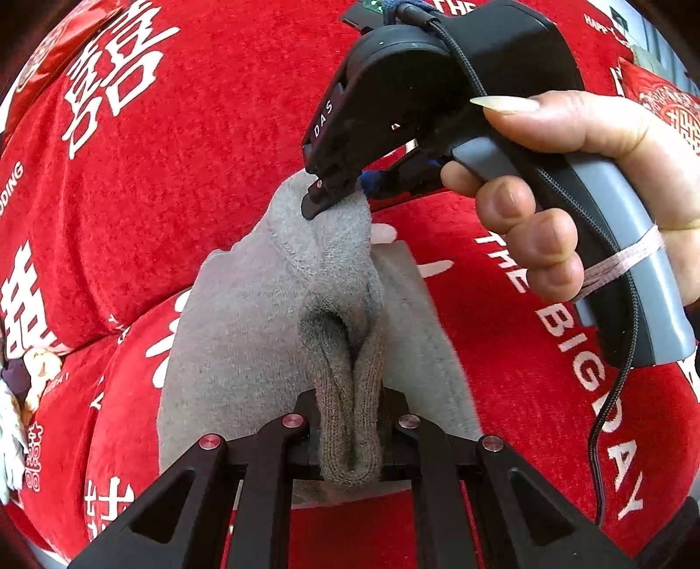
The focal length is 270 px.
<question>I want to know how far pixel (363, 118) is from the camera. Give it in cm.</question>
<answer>8.7 cm.</answer>
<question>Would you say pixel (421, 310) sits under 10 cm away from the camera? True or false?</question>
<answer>False.</answer>
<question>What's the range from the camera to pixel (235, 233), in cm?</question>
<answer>32.0 cm.</answer>
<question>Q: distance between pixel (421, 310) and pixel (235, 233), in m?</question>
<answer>0.254 m.</answer>
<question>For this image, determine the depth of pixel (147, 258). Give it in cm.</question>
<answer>29.8 cm.</answer>
